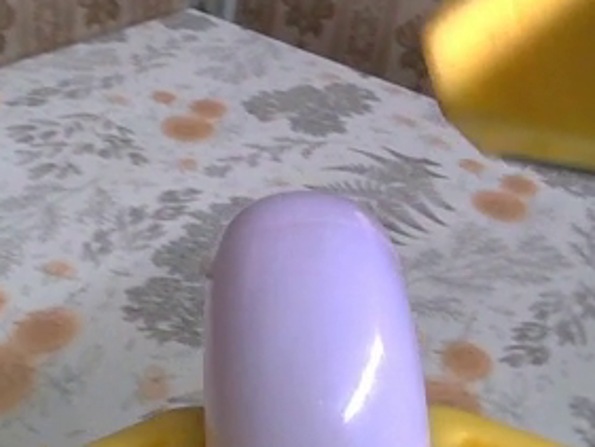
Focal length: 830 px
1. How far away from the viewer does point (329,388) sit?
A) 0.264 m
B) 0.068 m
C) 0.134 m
B
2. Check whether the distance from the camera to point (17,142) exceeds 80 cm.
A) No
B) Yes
A
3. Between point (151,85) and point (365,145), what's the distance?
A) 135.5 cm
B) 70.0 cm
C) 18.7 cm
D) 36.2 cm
C
